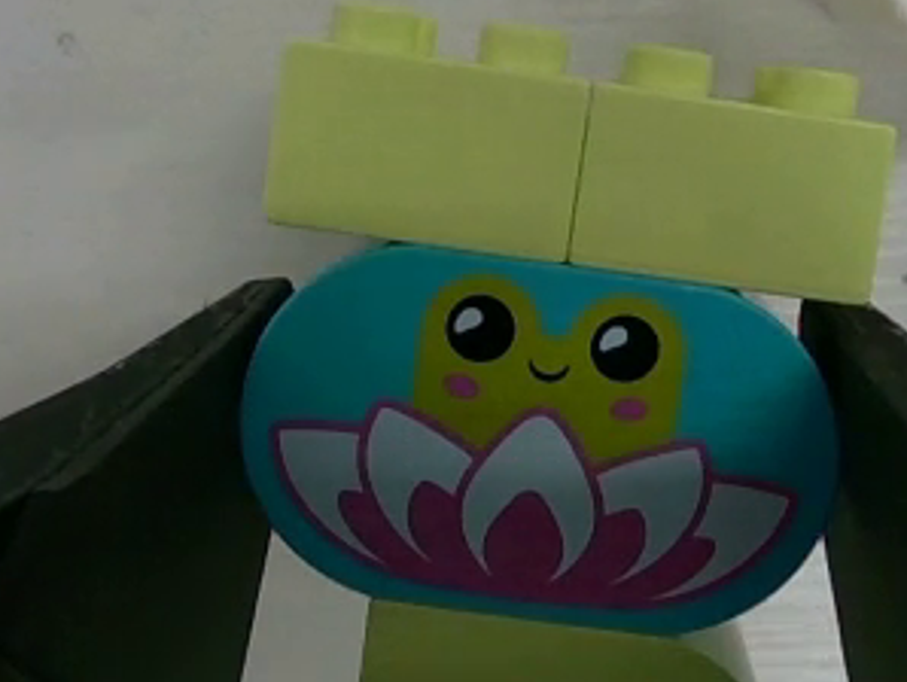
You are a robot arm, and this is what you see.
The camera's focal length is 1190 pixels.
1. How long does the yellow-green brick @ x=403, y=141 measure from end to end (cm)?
3.2
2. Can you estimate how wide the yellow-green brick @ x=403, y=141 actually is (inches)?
0.7
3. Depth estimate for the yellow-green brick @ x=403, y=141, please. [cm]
12.1
